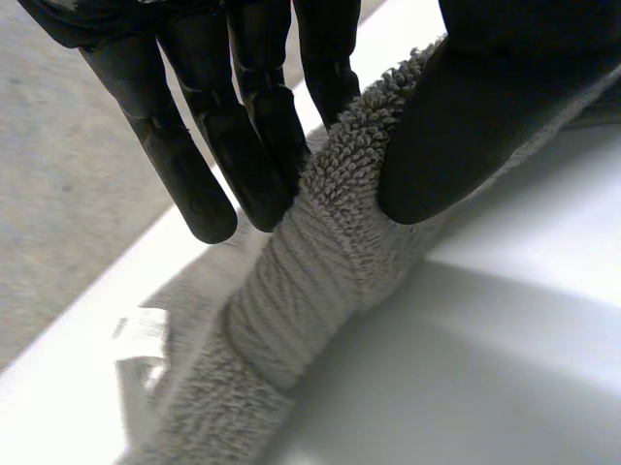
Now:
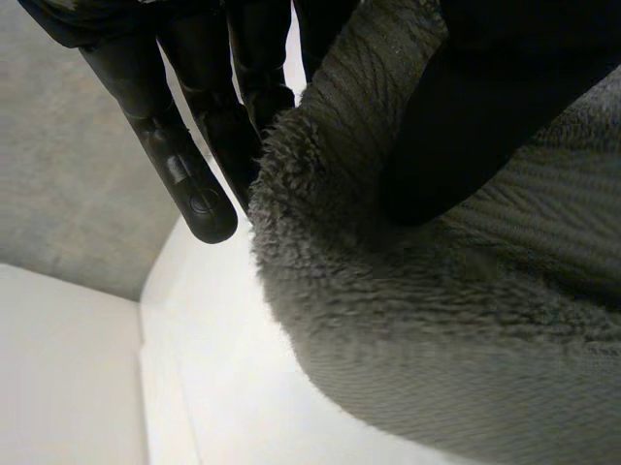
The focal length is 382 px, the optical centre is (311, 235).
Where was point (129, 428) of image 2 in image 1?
out of view
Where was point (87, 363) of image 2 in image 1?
out of view
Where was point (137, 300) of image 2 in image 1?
out of view
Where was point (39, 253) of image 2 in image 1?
out of view
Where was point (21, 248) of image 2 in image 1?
out of view
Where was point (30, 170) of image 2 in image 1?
out of view
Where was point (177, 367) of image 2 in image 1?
out of view
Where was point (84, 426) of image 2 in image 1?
out of view
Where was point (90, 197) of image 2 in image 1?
out of view
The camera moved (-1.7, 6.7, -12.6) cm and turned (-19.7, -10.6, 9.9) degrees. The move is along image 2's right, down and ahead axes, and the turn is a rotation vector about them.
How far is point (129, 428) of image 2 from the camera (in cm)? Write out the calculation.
In image 1: out of view, so can't triangulate
Estimated depth ~ 38.8 cm
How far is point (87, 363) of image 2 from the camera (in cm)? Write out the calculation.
In image 1: out of view, so can't triangulate
Estimated depth ~ 44.9 cm
